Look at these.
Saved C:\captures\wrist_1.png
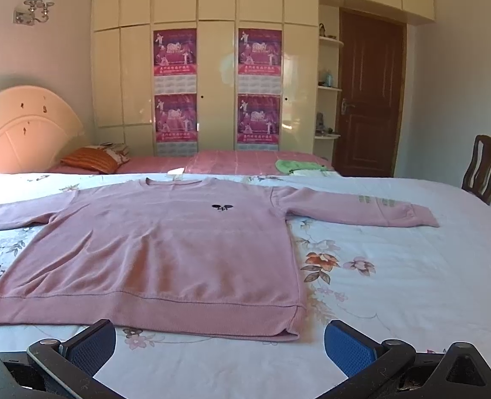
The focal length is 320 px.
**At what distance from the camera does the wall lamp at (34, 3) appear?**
149 cm.

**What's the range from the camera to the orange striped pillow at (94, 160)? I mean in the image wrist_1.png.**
194 cm.

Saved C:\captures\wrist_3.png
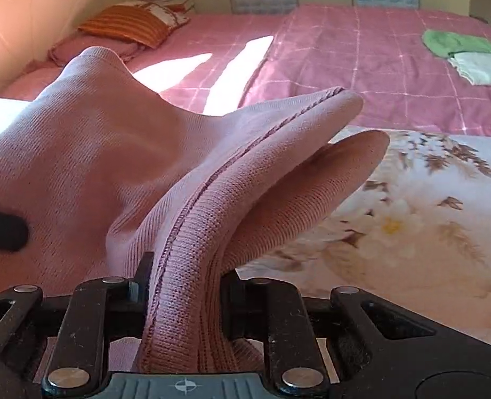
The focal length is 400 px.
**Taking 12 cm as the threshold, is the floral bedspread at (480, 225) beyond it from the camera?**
Yes.

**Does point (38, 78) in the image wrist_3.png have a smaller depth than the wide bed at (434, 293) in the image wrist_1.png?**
No.

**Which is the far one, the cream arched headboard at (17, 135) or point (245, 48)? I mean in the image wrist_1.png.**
Point (245, 48).

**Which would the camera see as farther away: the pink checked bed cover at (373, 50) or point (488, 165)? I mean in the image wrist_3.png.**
The pink checked bed cover at (373, 50).

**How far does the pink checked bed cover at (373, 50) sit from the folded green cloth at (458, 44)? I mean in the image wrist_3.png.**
33 cm.

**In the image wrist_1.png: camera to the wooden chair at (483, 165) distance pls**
195 cm.

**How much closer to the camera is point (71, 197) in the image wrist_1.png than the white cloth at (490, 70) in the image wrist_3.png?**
36 cm.

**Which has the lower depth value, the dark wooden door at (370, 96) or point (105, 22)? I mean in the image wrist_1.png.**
Point (105, 22).

